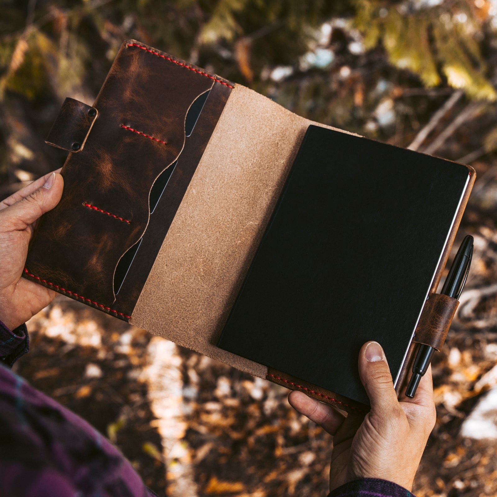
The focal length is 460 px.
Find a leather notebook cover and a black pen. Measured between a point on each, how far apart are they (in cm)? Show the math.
Leather notebook cover: at (173, 200), depth ≈ 41.7 cm
Black pen: at (452, 292), depth ≈ 37.7 cm
Offset across the image ≈ 24.9 cm
Depth offset = 41.7 − 37.7 = 4.0 cm
Distance = √(offset across the image² + depth offset²) = √(24.9² + 4.0²) = 25.2 cm
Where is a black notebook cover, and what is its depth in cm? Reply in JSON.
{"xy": [345, 259], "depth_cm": 38.2}
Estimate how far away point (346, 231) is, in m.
0.39
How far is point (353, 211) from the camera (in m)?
0.39
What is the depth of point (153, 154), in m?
0.42
